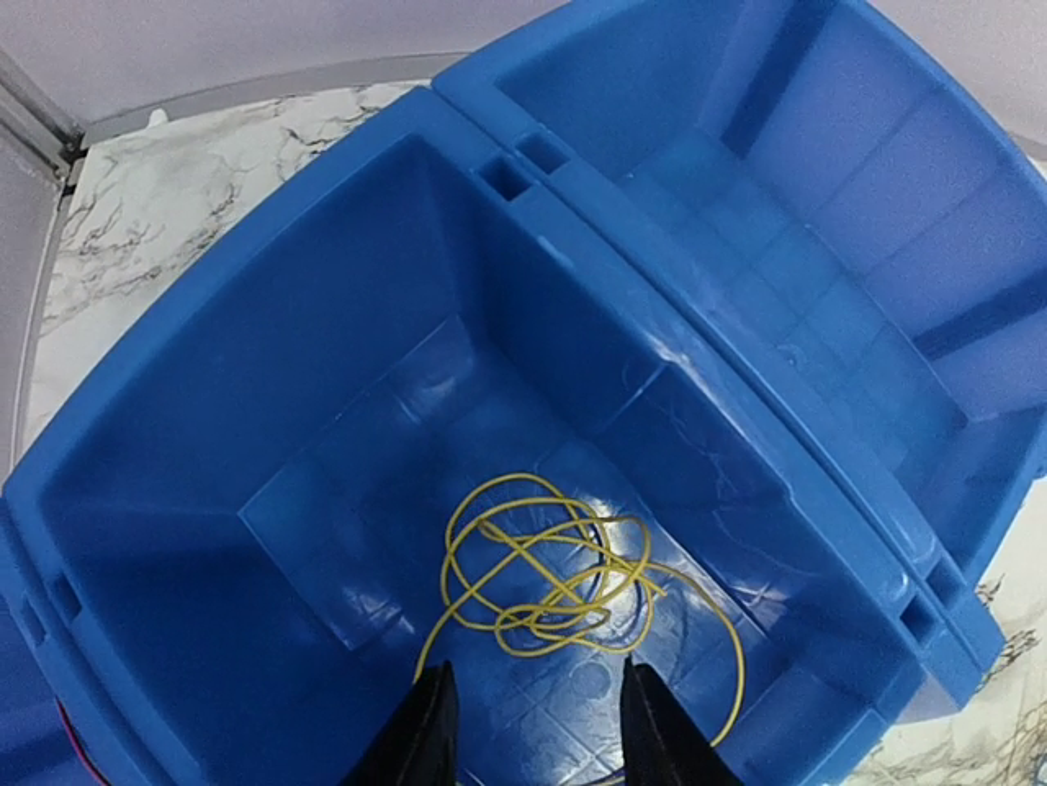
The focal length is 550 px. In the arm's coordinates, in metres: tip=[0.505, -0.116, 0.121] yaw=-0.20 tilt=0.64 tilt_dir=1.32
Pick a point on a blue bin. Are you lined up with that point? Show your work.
Blue bin: pixel (413, 328)
Spot straight below the gripper: (529, 605)
Offset right in the picture ≈ -0.043 m
Offset up in the picture ≈ 0.102 m
Picture right, in the arm's axes = (cos(yaw), sin(yaw)) = (cos(-0.20), sin(-0.20)) = (0.980, -0.199)
Picture up, in the arm's axes = (-sin(yaw), cos(yaw)) = (0.199, 0.980)
Move = offset right * picture right + offset up * picture up = -0.043 * (0.980, -0.199) + 0.102 * (0.199, 0.980) = (-0.022, 0.109) m
Goal = tip + move = (0.505, -0.116) + (-0.022, 0.109) = (0.483, -0.007) m
Distance to move = sqrt((-0.022)^2 + 0.109^2) = 0.111 m
Lined up (within 0.02 m)? 0.111 >= 0.02, so no
